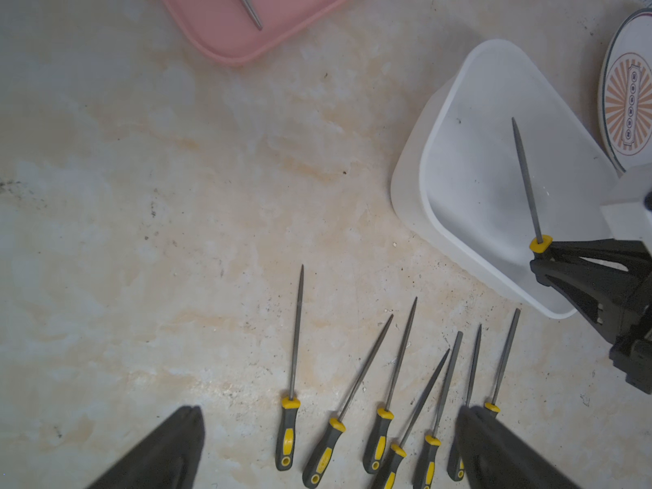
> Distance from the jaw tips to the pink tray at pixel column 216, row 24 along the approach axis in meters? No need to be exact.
0.20 m
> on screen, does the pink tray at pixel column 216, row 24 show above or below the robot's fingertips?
above
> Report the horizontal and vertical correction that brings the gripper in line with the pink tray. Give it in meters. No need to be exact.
0.08 m left and 0.14 m up
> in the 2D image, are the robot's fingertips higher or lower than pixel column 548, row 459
higher
